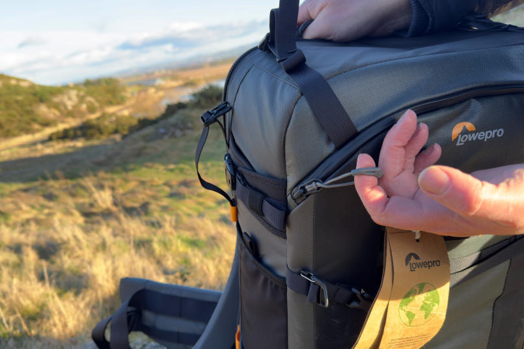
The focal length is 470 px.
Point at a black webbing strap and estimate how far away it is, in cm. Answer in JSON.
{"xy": [201, 144], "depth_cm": 57.7}
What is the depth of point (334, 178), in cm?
39.7
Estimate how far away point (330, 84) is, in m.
0.418
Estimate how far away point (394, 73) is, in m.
0.421
